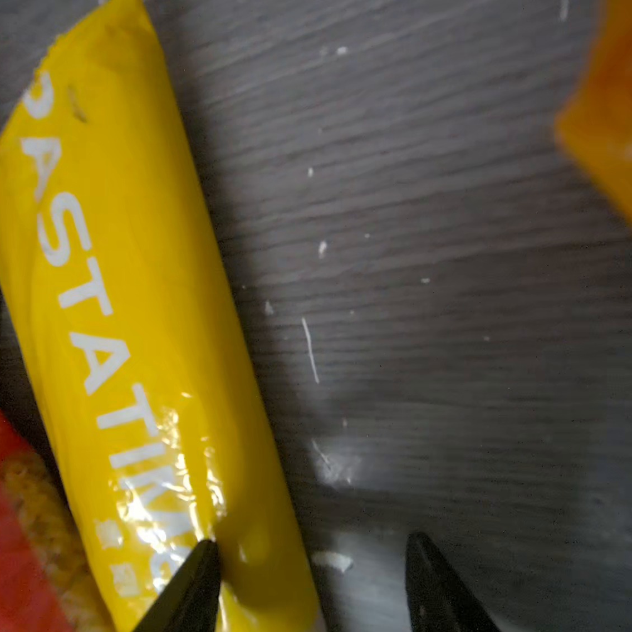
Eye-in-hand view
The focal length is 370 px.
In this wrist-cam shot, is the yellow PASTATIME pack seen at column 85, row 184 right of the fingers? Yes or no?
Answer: no
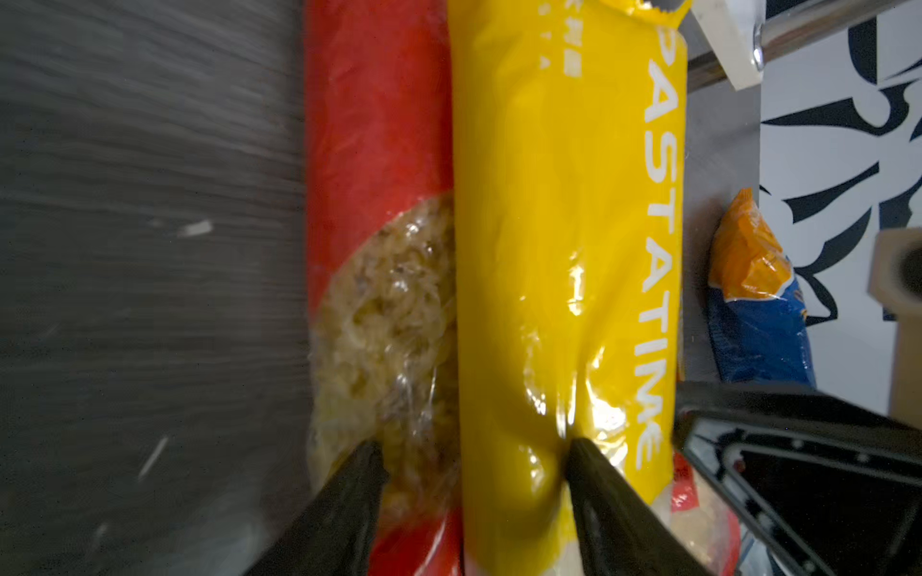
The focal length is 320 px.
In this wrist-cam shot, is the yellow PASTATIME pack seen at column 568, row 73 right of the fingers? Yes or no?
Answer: yes
